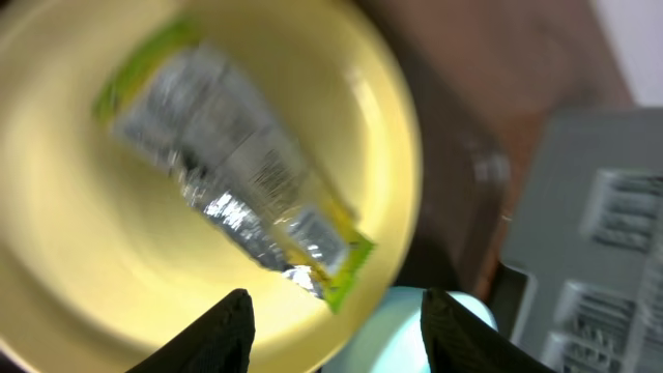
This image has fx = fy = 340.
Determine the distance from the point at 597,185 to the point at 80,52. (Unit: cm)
33.7 centimeters
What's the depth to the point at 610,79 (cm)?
39.4 centimeters
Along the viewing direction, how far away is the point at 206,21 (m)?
0.131 meters
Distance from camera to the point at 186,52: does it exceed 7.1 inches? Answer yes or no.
no
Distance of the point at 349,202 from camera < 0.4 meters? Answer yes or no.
yes
